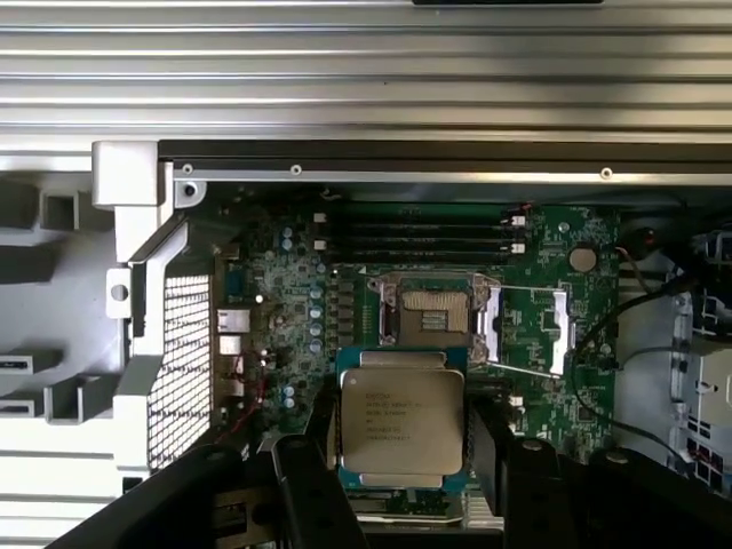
What's the range from the camera to point (221,501)? [centimetres] Digits only.
Answer:
9.3
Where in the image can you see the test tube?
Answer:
Not in frame
How far off is the cpu from whoever took this picture? [centimetres] Digits only.
Answer:
14.2
Point (498,90) — depth? [centimetres] Digits only.
Answer:
36.5
